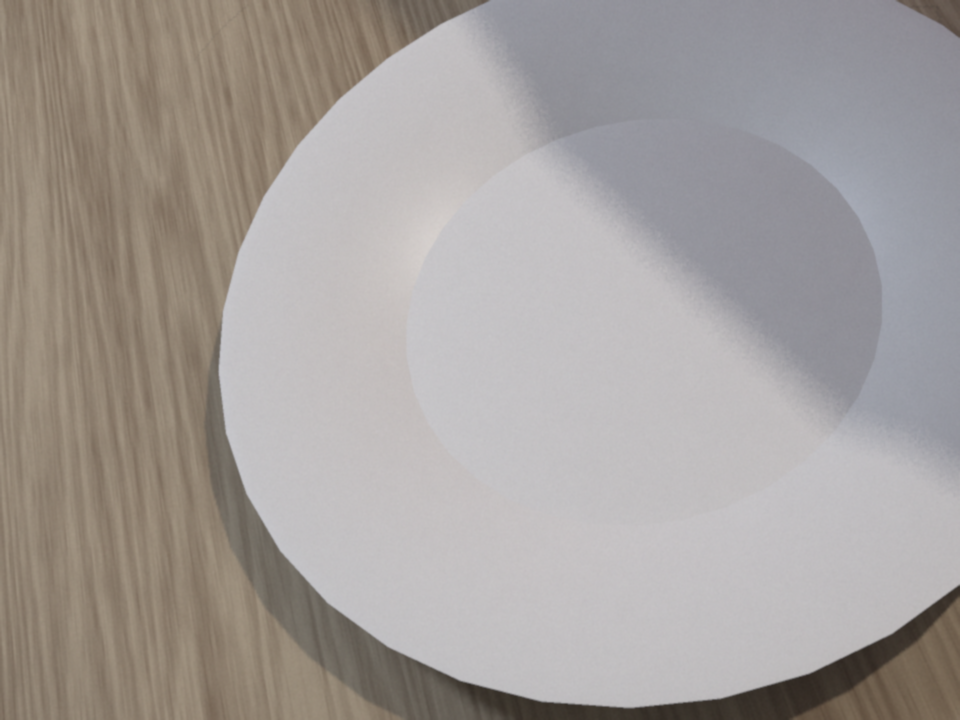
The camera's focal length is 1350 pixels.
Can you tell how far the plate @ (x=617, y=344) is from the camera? ~0.283m
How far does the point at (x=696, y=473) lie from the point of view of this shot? ~0.264m
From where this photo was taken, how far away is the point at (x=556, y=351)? ~0.285m
